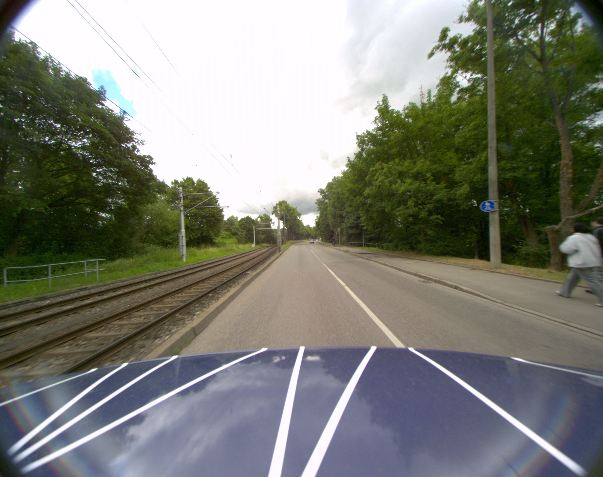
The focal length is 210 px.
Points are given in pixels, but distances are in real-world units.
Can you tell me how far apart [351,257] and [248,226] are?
63.3 m

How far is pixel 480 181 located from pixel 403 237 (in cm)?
1252

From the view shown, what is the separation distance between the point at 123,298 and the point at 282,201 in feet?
240

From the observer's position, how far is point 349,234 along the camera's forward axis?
3691cm

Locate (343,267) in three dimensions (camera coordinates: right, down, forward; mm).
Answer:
(2537, 1653, 13312)

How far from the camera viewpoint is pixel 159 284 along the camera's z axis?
36.6ft

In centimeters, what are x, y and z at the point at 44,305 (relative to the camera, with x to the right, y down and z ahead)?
(-891, 222, 730)

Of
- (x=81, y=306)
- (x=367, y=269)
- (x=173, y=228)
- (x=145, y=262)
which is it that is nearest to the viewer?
(x=81, y=306)

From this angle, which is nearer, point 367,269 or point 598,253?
point 598,253

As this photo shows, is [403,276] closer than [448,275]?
No

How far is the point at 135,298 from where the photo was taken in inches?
315

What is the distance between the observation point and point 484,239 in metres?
19.7

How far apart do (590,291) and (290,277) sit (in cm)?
813

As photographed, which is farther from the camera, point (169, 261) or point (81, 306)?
point (169, 261)

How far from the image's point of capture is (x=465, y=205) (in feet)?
38.7

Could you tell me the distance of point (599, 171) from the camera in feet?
31.2

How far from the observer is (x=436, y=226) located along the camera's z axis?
558 inches

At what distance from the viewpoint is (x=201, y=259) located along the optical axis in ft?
73.5

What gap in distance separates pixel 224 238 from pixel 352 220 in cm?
3833

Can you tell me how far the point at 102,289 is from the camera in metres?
9.58

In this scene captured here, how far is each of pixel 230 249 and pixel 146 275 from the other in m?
26.5

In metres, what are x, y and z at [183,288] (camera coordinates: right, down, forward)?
(-5.32, 2.13, 9.48)

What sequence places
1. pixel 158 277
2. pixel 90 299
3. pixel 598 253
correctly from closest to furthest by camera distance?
pixel 598 253, pixel 90 299, pixel 158 277
